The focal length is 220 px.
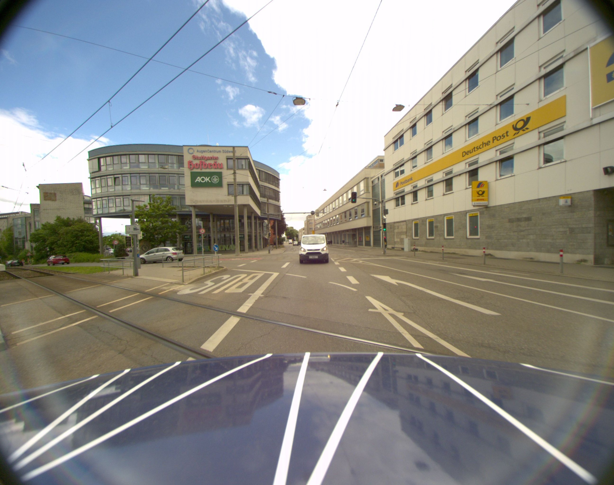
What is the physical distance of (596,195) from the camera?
969 cm

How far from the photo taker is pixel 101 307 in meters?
6.13

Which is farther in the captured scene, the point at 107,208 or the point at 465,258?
the point at 107,208

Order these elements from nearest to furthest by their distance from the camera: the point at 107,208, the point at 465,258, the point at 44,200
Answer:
the point at 465,258, the point at 107,208, the point at 44,200

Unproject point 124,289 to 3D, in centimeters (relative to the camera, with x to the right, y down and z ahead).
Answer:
(-747, 182, 874)

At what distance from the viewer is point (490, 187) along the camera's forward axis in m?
14.4

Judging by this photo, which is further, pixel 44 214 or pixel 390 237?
pixel 44 214

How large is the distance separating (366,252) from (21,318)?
25.3 metres

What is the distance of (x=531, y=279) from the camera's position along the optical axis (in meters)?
8.19

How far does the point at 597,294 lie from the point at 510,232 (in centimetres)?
884

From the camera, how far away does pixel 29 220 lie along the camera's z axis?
2389 inches

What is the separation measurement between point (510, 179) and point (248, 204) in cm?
2606

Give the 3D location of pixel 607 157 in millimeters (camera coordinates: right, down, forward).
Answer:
(12775, -3731, 9199)

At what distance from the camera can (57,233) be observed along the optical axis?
4267 cm

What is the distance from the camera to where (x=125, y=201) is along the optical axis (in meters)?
35.4

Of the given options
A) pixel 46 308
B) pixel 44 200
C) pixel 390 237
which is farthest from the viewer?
pixel 44 200

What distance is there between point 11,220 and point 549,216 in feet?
412

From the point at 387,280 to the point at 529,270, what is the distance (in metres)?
7.13

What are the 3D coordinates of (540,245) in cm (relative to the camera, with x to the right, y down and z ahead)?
(1261, 5, 1171)

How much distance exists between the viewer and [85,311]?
588 cm

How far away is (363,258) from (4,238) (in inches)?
4719

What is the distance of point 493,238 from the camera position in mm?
14286

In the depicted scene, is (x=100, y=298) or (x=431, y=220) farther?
(x=431, y=220)
